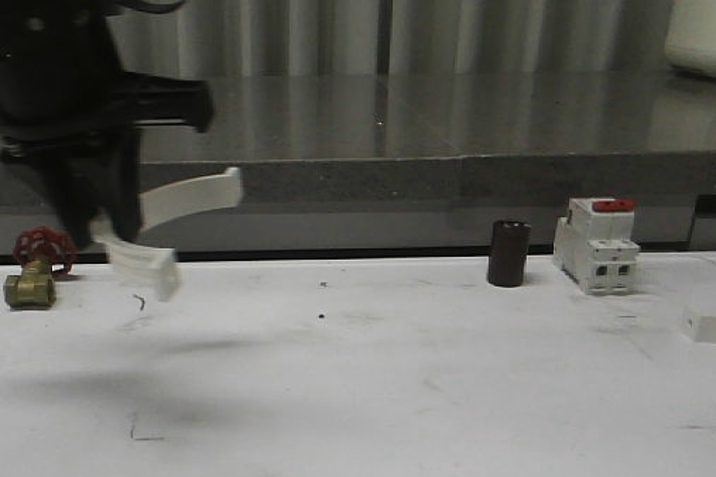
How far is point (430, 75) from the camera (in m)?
1.275
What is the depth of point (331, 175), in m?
0.618
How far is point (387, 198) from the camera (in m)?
0.625
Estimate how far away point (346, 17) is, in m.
1.198
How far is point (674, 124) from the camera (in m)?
1.071
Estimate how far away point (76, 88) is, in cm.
33.3
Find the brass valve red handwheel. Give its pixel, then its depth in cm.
(44, 254), 59.8 cm
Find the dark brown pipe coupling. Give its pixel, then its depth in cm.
(510, 239), 57.4 cm
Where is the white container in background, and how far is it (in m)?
(699, 31), 1.016 m
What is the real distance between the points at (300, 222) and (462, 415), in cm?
29.4
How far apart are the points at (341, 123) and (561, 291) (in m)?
0.771
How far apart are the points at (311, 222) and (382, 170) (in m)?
0.083
